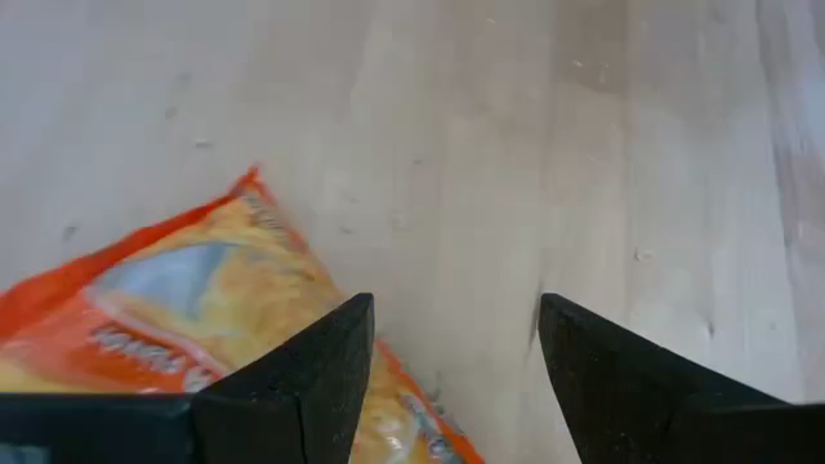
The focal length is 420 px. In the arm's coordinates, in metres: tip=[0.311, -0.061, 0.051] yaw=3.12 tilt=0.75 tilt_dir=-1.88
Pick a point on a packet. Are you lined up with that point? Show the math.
Packet: at (181, 309)
Going straight down, the gripper lands at: (404, 337)
Gap right in the picture ≈ -0.075 m
Gap up in the picture ≈ 0.002 m
Picture right, in the arm's axes = (cos(yaw), sin(yaw)) = (cos(3.12), sin(3.12)) = (-1.000, 0.022)
Picture up, in the arm's axes = (-sin(yaw), cos(yaw)) = (-0.022, -1.000)
Move = gap right · picture right + gap up · picture up = -0.075 · (-1.000, 0.022) + 0.002 · (-0.022, -1.000) = (0.075, -0.004) m
Goal = tip + move = (0.311, -0.061) + (0.075, -0.004) = (0.386, -0.065) m
Length of the move = √(0.075² + (-0.004)²) = 0.075 m
Lined up (within 0.02 m)? 0.075 ≥ 0.02, so no
